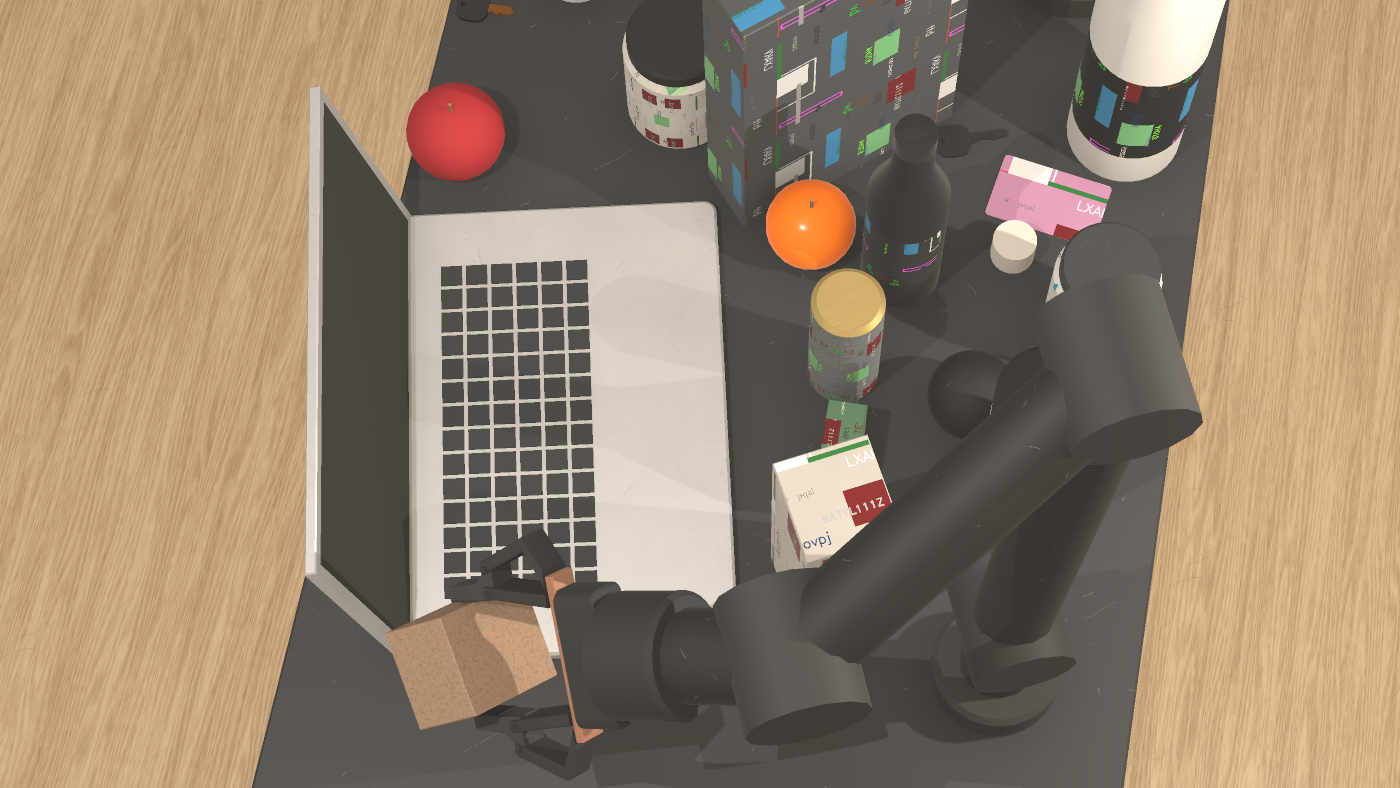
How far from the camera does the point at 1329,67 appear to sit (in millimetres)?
2991

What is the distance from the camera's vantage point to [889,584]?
142.6 centimetres

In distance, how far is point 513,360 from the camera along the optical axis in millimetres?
2023

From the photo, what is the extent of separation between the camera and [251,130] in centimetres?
298.7

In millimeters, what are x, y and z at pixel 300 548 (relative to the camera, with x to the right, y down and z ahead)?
(-415, 160, 2809)

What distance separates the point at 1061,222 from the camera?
207.0cm

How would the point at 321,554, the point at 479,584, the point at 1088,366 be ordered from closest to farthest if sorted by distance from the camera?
the point at 1088,366, the point at 479,584, the point at 321,554

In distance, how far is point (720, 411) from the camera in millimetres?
2006

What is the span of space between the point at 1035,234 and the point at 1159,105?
5.56 inches

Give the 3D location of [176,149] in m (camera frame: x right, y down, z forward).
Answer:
(-0.577, -0.269, 2.981)

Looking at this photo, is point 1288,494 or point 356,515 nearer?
point 356,515

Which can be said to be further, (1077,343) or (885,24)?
(885,24)

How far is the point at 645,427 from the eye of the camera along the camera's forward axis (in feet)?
6.57

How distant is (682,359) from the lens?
79.61 inches

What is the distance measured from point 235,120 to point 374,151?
0.527 ft

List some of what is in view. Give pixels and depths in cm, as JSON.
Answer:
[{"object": "jar", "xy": [667, 72], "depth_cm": 199.6}, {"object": "box", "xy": [469, 659], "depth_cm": 157.2}]

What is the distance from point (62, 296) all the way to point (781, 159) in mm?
1188

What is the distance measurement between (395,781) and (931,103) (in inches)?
25.52
